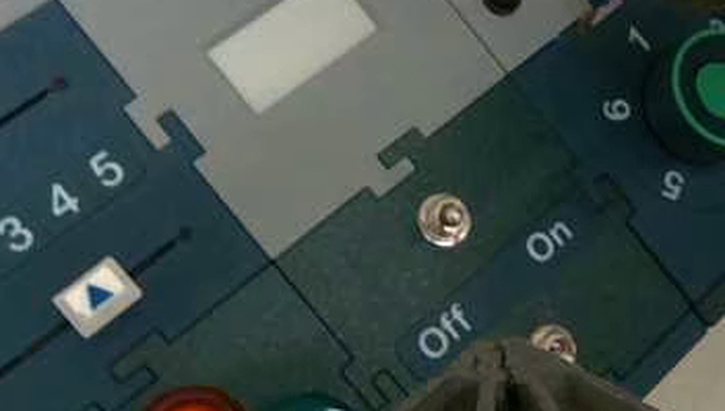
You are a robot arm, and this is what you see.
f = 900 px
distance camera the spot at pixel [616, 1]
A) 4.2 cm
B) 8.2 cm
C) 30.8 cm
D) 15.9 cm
C
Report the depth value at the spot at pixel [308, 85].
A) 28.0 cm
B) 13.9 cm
A
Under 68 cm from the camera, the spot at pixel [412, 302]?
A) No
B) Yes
B
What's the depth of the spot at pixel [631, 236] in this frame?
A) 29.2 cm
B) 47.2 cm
A
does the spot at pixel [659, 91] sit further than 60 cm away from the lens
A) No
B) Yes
A
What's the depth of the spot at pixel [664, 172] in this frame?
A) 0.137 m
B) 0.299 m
B
